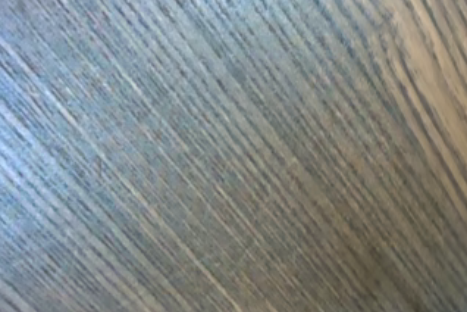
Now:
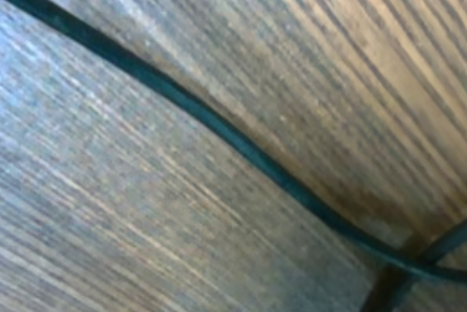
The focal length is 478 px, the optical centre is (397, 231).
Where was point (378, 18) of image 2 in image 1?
out of view
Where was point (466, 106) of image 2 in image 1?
out of view
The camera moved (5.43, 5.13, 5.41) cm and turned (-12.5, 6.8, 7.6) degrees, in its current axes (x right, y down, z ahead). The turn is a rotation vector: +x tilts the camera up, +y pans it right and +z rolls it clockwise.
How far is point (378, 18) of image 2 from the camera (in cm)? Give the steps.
Same point in image 1: out of view, so can't triangulate
Depth by eye ≈ 8.8 cm
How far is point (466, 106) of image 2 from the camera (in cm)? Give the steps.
Same point in image 1: out of view, so can't triangulate
Depth by eye ≈ 9.9 cm
